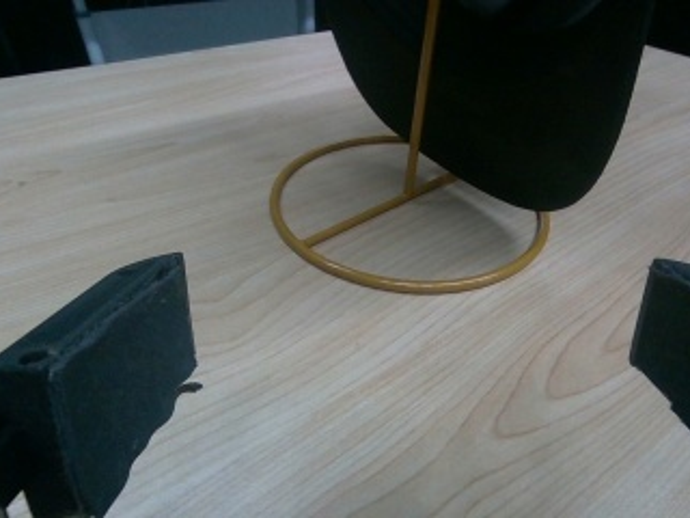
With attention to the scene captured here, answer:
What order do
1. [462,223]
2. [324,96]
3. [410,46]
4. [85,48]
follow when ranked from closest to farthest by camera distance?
[410,46] < [462,223] < [324,96] < [85,48]

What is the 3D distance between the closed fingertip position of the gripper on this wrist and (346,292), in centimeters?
10.5

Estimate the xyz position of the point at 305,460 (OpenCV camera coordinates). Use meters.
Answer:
(-0.013, 0.067, 0.155)

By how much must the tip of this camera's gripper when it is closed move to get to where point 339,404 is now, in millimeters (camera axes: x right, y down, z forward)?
(-17, 46, 58)

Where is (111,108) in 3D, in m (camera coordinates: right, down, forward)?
(-0.183, -0.118, 0.376)

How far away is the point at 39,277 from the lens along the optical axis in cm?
22.4

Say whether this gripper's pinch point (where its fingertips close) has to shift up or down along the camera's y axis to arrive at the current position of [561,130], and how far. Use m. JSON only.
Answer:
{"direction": "up", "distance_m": 0.061}

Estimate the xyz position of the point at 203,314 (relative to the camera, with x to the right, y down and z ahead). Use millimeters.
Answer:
(-61, 24, 206)

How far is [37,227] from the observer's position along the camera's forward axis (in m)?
0.254

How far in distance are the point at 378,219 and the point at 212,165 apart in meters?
0.120

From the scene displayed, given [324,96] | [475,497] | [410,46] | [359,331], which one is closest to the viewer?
[475,497]

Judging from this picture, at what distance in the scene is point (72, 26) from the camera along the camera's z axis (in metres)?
1.449

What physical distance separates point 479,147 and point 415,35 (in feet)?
0.209

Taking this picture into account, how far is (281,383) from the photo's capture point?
0.585 ft

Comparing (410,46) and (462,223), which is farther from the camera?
(462,223)

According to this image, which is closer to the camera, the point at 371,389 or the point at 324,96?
the point at 371,389

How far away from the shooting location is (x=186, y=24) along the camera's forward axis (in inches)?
62.83

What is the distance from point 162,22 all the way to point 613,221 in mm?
1675

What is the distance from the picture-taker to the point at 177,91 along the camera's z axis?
0.405 m

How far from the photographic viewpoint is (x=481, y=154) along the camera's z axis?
0.232 metres

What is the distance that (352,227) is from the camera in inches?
10.03

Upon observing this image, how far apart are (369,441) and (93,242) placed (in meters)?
0.175

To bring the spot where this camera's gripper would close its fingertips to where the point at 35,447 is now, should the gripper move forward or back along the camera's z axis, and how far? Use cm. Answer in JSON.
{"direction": "back", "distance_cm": 5.2}

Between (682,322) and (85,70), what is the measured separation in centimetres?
51.1

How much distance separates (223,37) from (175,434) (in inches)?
70.30

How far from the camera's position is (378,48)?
0.825 ft
